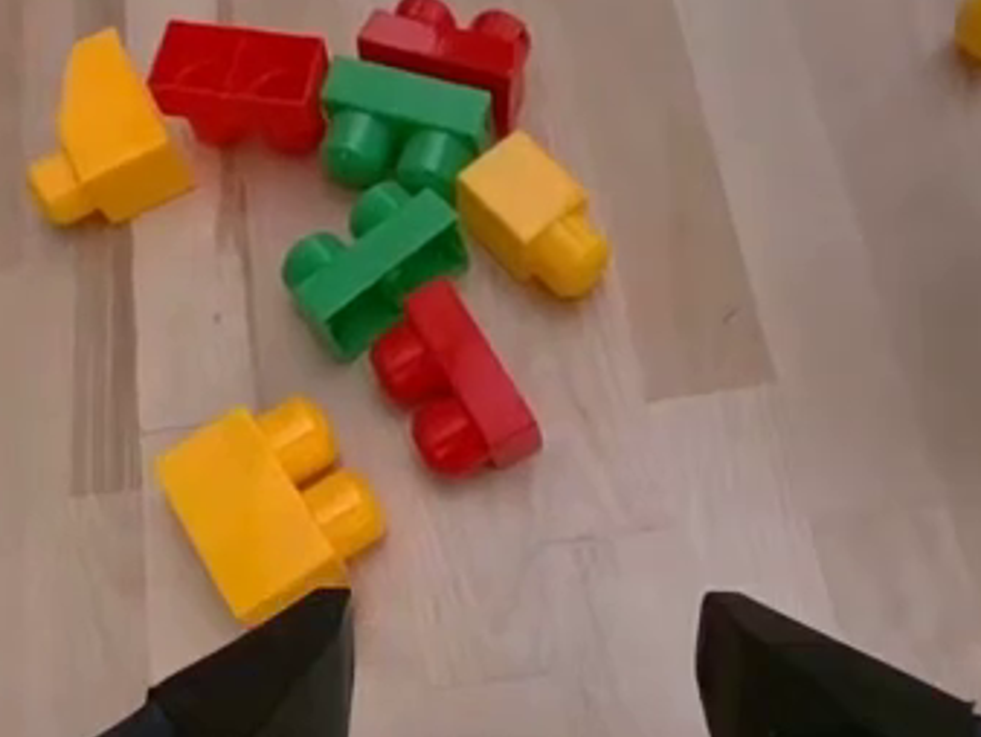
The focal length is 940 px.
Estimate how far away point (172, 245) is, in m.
0.374
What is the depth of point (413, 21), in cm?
35.9
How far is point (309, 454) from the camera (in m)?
0.322
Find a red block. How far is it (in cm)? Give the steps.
Pixel: (439, 369)
Edges: (405, 309), (494, 465)
Apparent size = sqrt((494 - 405)^2 + (465 - 309)^2) = 180 px
True size: about 6.3 cm
Depth = focal length * true size / apparent size = 940 * 6.3 / 180 = 32.9 cm
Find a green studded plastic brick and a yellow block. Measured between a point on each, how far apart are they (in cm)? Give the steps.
Green studded plastic brick: at (407, 120), depth: about 34.9 cm
Yellow block: at (111, 175), depth: about 35.4 cm
Difference across the image: about 11.4 cm
Depth difference = 35.4 - 34.9 = 0.5 cm
Distance = sqrt(difference across the image^2 + depth difference^2) = sqrt(11.4^2 + 0.5^2) = 11.4 cm
